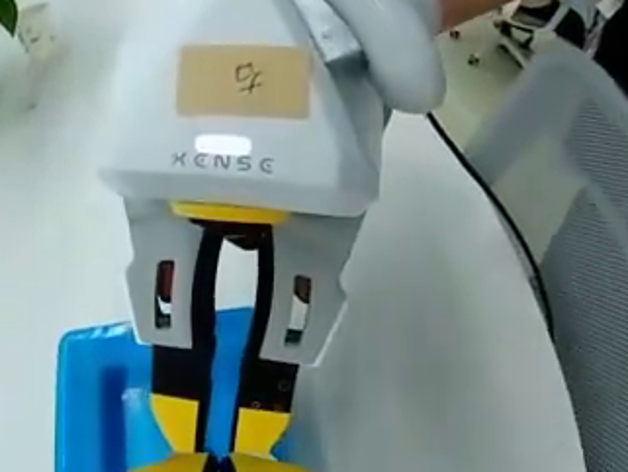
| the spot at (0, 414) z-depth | 208 millimeters. |
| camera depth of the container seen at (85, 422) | 195 millimeters. |
